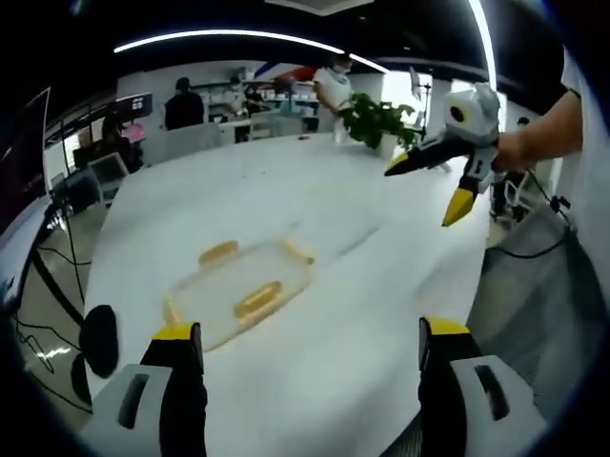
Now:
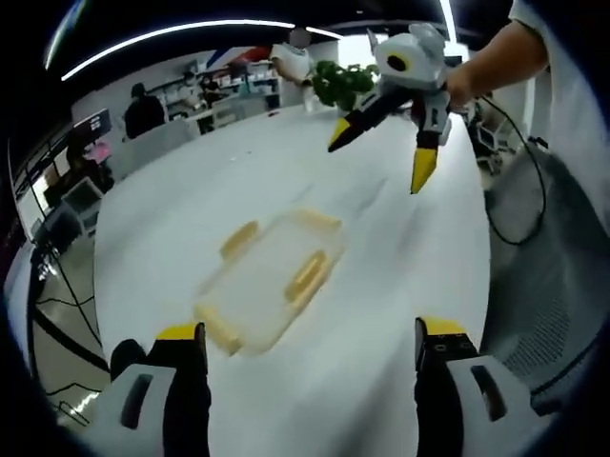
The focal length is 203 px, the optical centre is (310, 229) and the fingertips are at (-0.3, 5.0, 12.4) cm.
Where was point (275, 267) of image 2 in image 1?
[242, 285]
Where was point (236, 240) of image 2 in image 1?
[216, 253]
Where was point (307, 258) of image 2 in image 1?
[263, 285]
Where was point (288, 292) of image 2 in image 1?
[237, 310]
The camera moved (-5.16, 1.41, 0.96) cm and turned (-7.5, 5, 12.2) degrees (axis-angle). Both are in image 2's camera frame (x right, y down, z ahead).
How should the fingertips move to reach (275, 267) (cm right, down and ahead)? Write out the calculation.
Match in image 1: (242, 285)
Lens distortion: too large to triangulate
Estimated depth ~ 22.5 cm
Right of the camera = (x - centre x) * depth / focal length = (275 - 310) * 22.5 / 203 = -3.9 cm
Down from the camera = (y - centre y) * depth / focal length = (267 - 229) * 22.5 / 203 = 4.2 cm
Offset = (right, down, depth) - fingertips = (-3.9, 4.2, 22.5) - (-0.3, 5.0, 12.4) = (-3.6, -0.8, 10.1) cm
Between the fingers? no
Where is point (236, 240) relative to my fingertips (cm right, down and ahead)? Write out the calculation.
Match in image 1: (216, 253)
Lens distortion: too large to triangulate
Estimated depth ~ 22.0 cm
Right of the camera ~ -8.3 cm
Down from the camera ~ 1.2 cm
Offset = (right, down, depth) - fingertips = (-8.3, 1.2, 22.0) - (-0.3, 5.0, 12.4) = (-8.0, -3.8, 9.6) cm
Between the fingers? no
